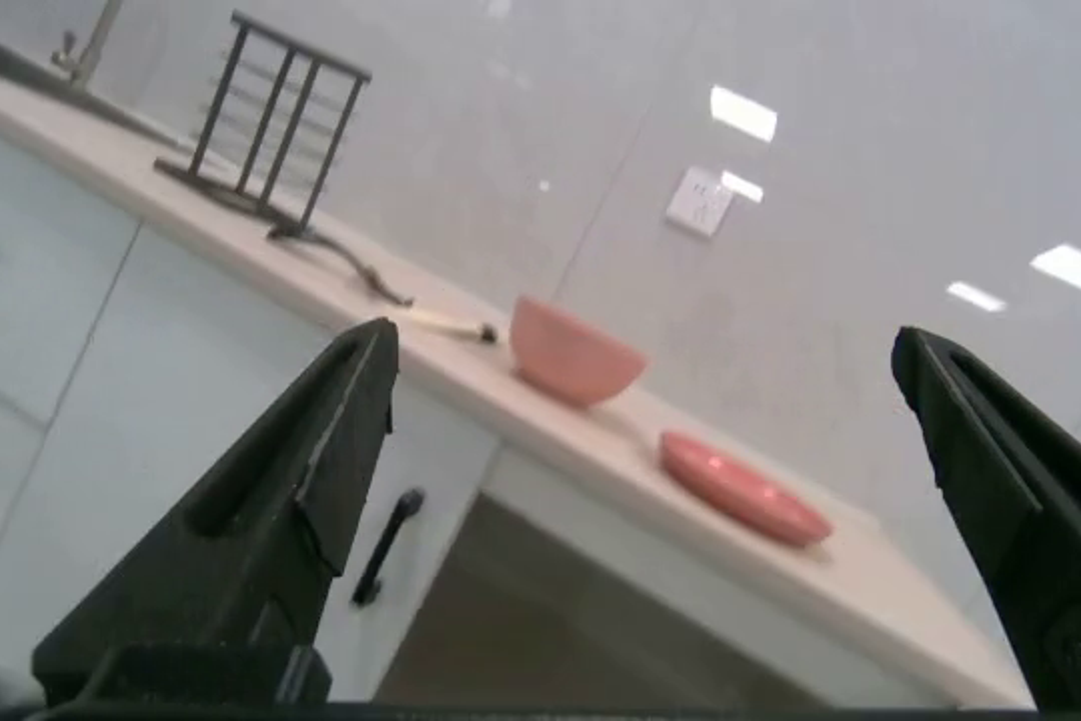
Prompt: Identify the one closer to the camera: the handle at (411,501) or the pink bowl at (575,363). Tell me briefly.
Response: Looks like the handle.

Prompt: What's the physical length of the pink bowl at (575,363), in centimetres? Tell me briefly.
Response: It comes to about 12.3 cm.

